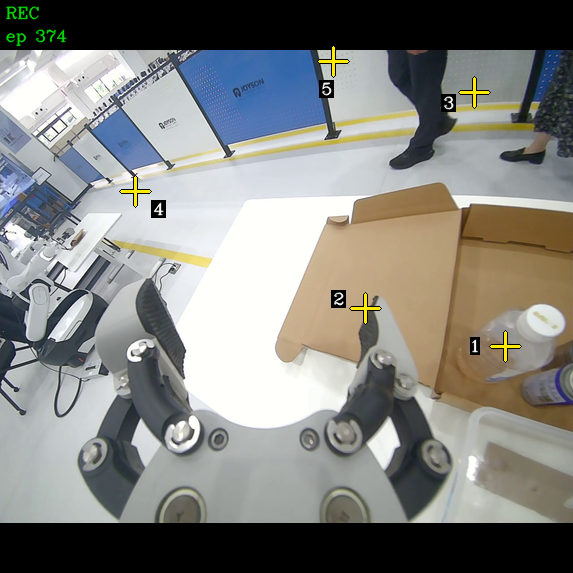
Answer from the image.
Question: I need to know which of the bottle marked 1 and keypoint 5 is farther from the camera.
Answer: Keypoint 5

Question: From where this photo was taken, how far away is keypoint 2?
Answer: 1.3 feet

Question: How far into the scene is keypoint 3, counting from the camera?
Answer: 4.5 feet

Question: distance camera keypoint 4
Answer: 12.0 feet

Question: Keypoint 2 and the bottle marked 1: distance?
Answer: 0.6 feet

